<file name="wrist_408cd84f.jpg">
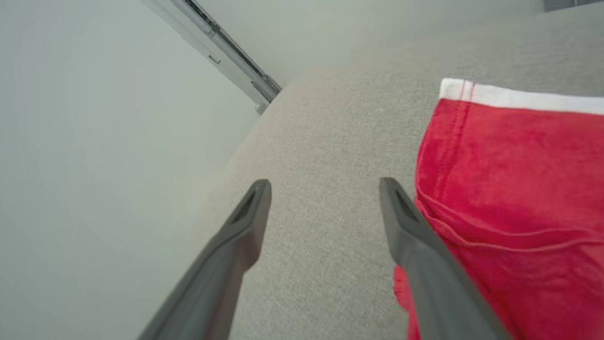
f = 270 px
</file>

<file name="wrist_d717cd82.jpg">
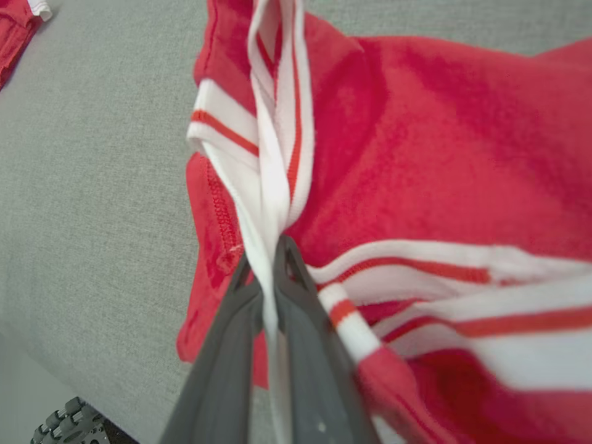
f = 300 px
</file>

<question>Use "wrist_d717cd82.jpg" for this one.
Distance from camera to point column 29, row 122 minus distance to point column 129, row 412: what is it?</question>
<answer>11.5 cm</answer>
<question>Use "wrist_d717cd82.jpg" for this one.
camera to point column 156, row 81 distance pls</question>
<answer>22.5 cm</answer>
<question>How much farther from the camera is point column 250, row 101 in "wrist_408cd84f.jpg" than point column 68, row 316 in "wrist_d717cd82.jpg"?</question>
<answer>77.7 cm</answer>
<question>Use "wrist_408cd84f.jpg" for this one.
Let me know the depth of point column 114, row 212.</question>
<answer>77.4 cm</answer>
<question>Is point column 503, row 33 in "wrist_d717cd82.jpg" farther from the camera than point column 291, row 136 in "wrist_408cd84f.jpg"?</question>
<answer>no</answer>
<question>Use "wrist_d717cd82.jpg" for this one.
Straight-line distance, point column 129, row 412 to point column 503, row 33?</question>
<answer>29.0 cm</answer>
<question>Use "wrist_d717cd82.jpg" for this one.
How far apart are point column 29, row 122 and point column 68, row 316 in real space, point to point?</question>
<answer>23.2 cm</answer>
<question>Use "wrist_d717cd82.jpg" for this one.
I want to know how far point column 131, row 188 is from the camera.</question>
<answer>20.6 cm</answer>
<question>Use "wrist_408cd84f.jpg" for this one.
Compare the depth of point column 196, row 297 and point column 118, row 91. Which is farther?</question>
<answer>point column 118, row 91</answer>
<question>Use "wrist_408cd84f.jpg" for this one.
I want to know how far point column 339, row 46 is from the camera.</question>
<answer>85.7 cm</answer>
